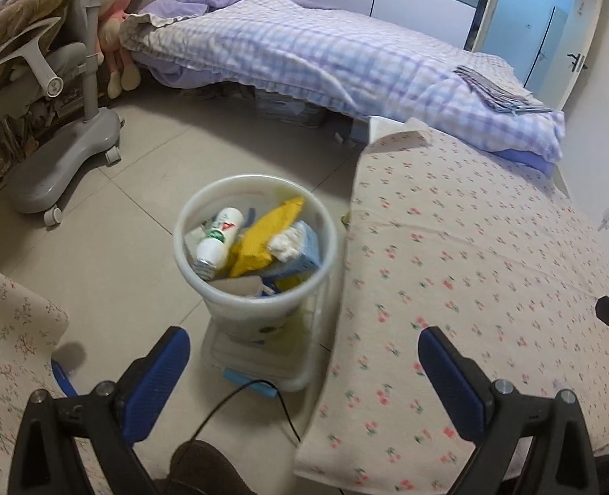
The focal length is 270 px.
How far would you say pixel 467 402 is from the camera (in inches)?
2.41

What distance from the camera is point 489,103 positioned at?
0.437m

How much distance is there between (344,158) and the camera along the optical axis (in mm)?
932

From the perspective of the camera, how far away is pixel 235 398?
0.452 meters

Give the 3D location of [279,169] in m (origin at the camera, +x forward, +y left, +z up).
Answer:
(0.850, 0.079, 0.250)

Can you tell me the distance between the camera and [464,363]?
2.88 inches

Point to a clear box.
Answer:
(297, 374)

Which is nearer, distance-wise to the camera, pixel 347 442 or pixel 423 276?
pixel 347 442

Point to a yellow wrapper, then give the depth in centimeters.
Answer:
(265, 235), 31.4 centimeters

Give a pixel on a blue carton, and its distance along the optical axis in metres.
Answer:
(310, 249), 0.304 metres

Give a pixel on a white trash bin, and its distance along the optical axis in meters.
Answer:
(190, 235), 0.306 meters

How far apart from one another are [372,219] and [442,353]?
0.257 m

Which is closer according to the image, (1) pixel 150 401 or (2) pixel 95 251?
(1) pixel 150 401

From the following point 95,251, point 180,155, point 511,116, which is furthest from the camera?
point 180,155

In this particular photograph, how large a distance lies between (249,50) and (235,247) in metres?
0.701

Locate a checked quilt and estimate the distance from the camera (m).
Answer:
(337,62), 0.580 m

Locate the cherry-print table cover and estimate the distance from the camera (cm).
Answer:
(470, 284), 27.6 cm

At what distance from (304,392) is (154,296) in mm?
385

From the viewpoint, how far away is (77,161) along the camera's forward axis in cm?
67.7

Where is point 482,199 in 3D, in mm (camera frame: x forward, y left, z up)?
(381, -295, 81)

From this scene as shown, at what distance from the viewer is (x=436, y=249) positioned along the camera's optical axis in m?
0.302

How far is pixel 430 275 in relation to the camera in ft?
0.919

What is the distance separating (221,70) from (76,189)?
656mm
